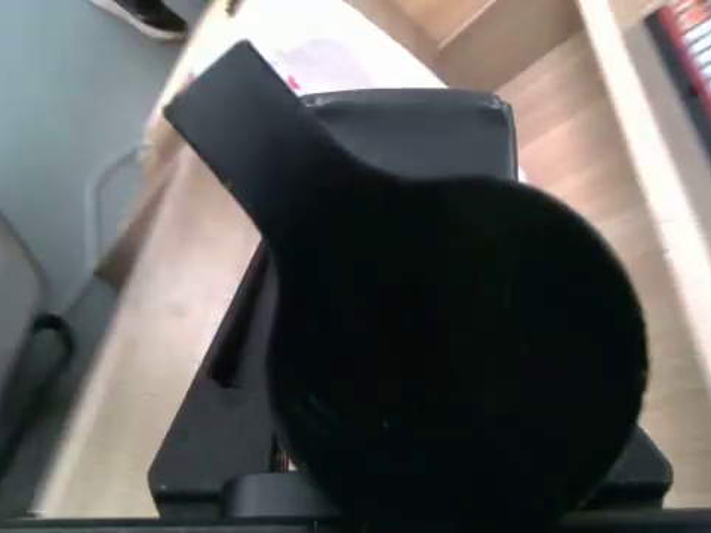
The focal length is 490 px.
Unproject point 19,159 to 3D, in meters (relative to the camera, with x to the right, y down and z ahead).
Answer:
(-0.705, -0.226, 0.968)

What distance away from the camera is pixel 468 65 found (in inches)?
34.23

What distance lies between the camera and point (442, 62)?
87.0cm

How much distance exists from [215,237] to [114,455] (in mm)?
178

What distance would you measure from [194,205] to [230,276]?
0.07 metres

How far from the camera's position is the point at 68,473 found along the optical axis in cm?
26.9

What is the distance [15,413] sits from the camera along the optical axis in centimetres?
79.4

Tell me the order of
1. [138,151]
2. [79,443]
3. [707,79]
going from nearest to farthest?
[79,443] → [707,79] → [138,151]

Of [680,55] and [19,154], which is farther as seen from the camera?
[19,154]

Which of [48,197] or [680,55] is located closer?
[680,55]

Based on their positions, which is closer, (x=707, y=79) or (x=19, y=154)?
(x=707, y=79)

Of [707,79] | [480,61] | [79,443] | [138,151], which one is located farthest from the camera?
[138,151]

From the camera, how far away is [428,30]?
84.5cm

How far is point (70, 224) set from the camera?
0.98 meters

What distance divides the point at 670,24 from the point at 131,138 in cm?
111.9

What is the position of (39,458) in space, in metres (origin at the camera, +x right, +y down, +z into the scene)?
(-0.542, 0.329, 0.793)

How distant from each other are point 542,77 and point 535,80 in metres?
0.02

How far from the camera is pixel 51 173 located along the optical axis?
1002 millimetres

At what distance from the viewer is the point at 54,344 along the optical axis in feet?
2.87

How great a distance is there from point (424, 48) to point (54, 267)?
824mm

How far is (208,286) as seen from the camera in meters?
0.37

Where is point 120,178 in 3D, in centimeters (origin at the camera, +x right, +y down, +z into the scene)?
(-55.5, -20.9, 110.7)

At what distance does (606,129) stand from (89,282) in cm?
96.3
